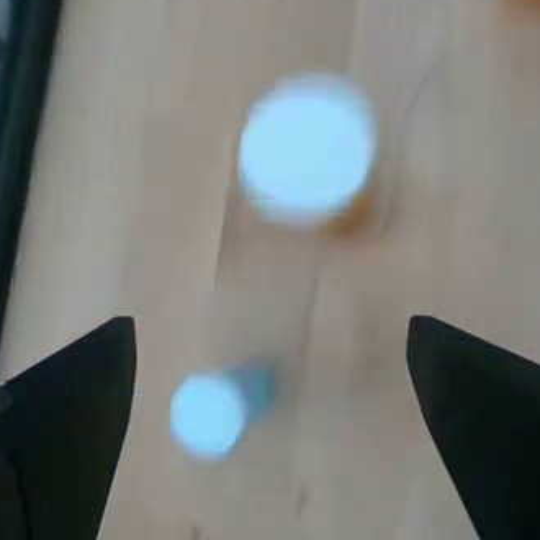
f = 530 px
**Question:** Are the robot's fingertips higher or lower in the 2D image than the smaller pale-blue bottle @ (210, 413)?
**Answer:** Higher.

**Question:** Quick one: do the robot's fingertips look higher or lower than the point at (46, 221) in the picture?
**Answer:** Lower.

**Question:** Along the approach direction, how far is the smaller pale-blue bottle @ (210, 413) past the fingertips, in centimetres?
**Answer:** 5.2 centimetres.

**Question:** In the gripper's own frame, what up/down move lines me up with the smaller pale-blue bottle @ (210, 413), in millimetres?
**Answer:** Down: 57 millimetres.

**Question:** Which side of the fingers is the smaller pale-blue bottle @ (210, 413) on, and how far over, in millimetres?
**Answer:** Left: 16 millimetres.

